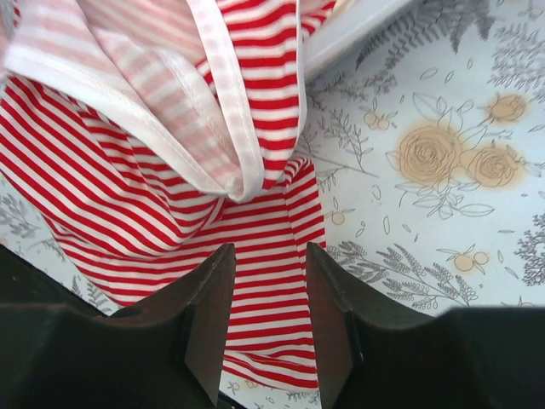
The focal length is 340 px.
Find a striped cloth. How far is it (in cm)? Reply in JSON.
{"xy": [152, 115], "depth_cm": 13.9}
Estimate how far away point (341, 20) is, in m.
0.15
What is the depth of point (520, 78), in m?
0.22
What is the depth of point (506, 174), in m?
0.22
